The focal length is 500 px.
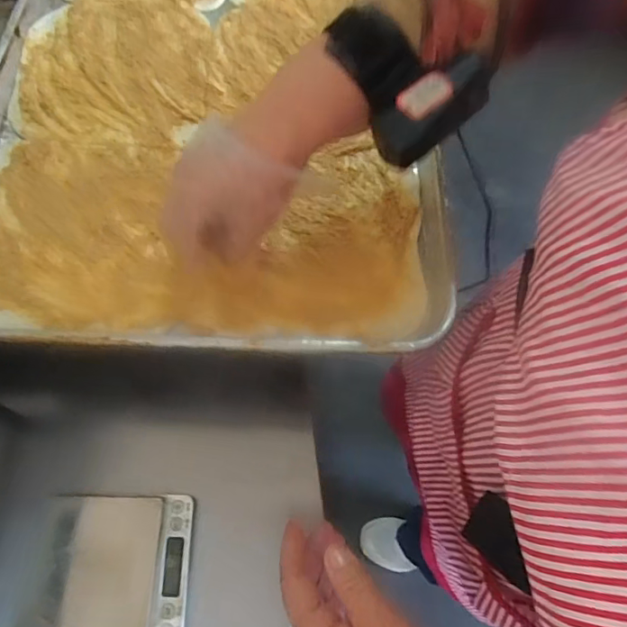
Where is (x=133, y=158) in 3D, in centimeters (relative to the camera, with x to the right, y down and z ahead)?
(-16.0, -13.8, 43.3)

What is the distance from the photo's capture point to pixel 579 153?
9.48 inches

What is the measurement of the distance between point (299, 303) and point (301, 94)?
15.0cm

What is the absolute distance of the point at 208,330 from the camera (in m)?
0.368

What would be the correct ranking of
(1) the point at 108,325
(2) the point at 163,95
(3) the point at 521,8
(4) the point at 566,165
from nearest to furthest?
(4) the point at 566,165 < (3) the point at 521,8 < (1) the point at 108,325 < (2) the point at 163,95

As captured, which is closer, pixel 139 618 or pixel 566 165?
pixel 566 165

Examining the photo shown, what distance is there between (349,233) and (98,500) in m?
0.297

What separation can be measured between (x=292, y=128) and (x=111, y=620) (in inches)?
14.60

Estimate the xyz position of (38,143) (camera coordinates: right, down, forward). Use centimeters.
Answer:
(-24.7, -15.3, 43.3)

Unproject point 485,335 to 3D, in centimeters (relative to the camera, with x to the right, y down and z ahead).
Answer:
(12.1, 1.5, 36.4)

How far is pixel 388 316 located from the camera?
1.254 feet

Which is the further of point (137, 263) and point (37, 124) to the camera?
point (37, 124)

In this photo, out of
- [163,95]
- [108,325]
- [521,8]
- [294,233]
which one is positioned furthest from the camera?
[163,95]

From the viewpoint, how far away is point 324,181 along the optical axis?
436 millimetres

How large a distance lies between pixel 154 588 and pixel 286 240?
0.290 m

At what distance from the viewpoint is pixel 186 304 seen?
37.2cm

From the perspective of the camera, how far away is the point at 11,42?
46.2cm

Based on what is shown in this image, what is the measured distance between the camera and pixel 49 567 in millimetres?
390

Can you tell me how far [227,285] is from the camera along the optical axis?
0.346 metres

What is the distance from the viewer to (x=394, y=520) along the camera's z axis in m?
1.134

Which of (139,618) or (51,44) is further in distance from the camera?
(51,44)

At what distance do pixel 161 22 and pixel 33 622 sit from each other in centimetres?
55.4

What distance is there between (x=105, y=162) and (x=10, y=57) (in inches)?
6.27
